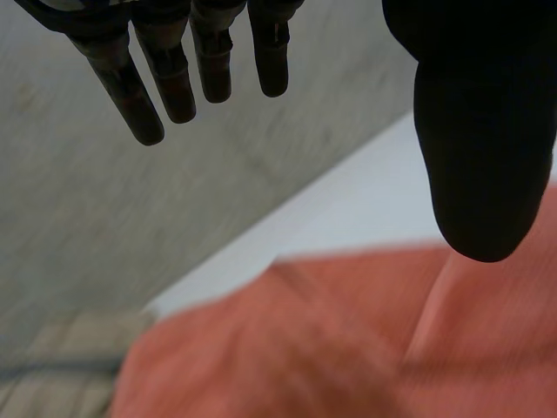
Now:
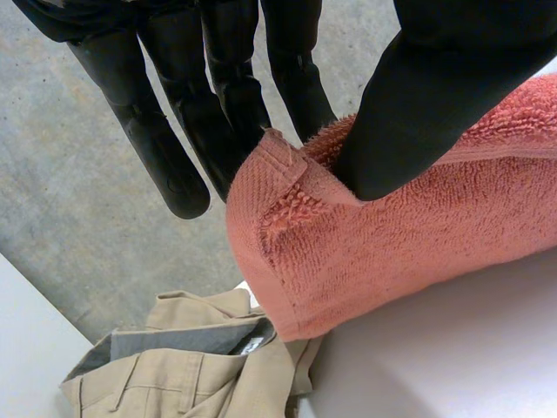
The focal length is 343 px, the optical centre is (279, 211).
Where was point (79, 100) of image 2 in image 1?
out of view
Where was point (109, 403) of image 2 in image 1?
out of view
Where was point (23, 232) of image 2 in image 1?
out of view
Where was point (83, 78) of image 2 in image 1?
out of view
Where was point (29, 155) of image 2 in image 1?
out of view
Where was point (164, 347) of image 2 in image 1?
[41, 375]
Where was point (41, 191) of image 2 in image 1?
out of view
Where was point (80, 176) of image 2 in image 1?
out of view
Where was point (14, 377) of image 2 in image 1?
out of view
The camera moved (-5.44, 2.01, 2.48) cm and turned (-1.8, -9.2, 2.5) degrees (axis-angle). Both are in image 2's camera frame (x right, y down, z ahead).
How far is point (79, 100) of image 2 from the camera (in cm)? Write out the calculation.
In image 1: out of view, so can't triangulate
Depth: about 57.2 cm
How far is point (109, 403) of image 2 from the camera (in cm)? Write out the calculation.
In image 1: out of view, so can't triangulate
Depth: about 33.1 cm
